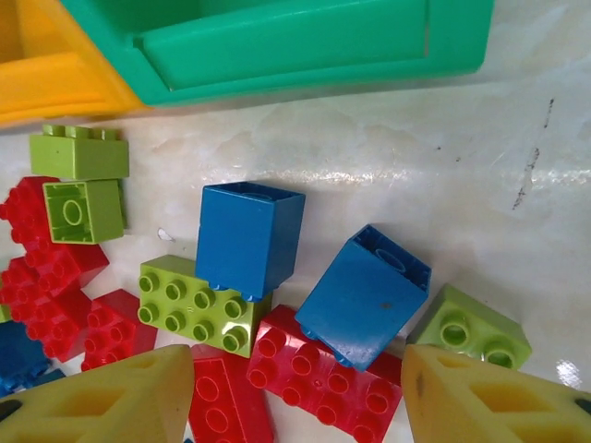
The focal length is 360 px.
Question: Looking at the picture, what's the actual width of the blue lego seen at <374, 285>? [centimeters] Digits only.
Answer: 3.1

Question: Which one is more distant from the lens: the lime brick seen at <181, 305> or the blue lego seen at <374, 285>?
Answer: lime brick

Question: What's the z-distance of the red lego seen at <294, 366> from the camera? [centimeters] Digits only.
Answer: 15.1

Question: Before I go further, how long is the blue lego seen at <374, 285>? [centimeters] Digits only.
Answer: 4.9

